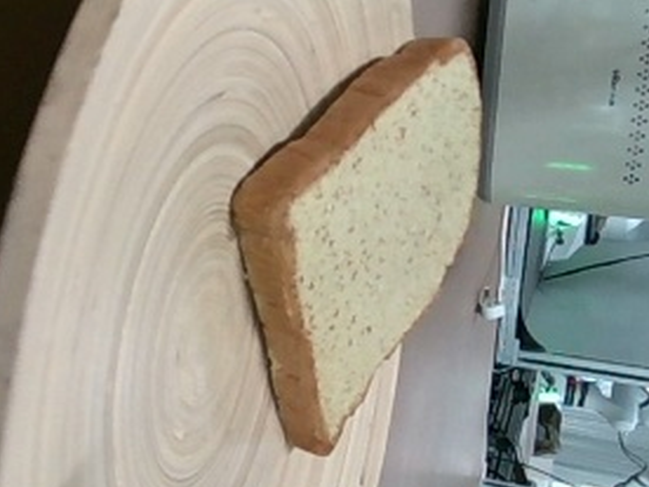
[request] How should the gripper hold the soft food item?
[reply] Grip it gently by its edges so it doesn't get squashed or torn.
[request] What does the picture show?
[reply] A slice of bread with a brown crust rests on a round wooden surface with ring patterns, with a pale appliance-like object and cluttered equipment behind it.
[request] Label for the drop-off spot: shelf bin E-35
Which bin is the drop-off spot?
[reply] Shelf bin E-35
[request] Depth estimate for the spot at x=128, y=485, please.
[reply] About 199 millimeters from the camera.
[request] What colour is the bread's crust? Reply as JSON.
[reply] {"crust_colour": "brown"}
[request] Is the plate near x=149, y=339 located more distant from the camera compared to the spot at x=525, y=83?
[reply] no
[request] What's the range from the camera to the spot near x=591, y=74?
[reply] About 793 millimeters from the camera.
